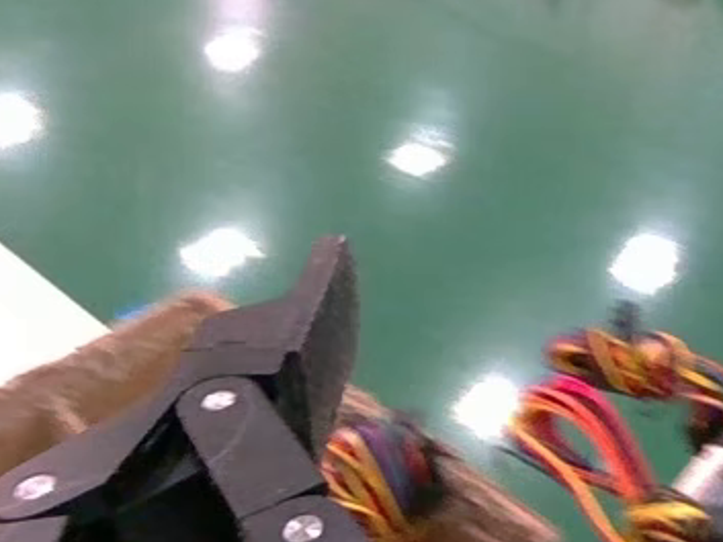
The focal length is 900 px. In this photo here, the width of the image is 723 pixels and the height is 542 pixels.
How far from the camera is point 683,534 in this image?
35.1 cm

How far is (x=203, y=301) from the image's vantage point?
0.533m

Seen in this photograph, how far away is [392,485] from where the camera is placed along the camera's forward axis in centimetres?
43.4

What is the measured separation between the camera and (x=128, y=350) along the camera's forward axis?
1.676ft

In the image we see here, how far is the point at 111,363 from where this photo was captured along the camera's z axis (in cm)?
50.5

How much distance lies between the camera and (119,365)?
0.509 m
